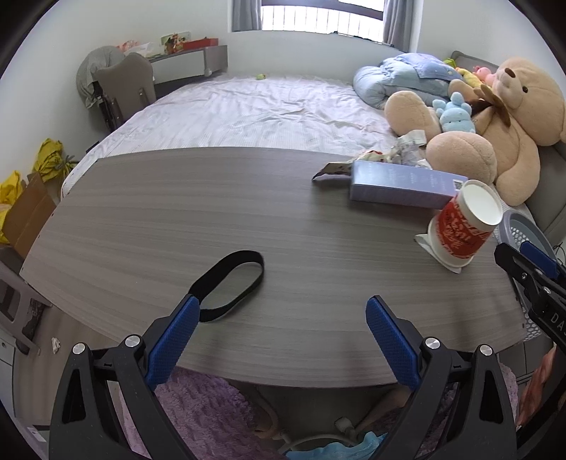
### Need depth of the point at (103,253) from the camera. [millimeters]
188

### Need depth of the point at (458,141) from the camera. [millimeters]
370

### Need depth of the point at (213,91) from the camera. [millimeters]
935

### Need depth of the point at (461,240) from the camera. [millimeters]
161

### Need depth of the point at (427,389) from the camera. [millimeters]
43

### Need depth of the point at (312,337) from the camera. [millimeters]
153

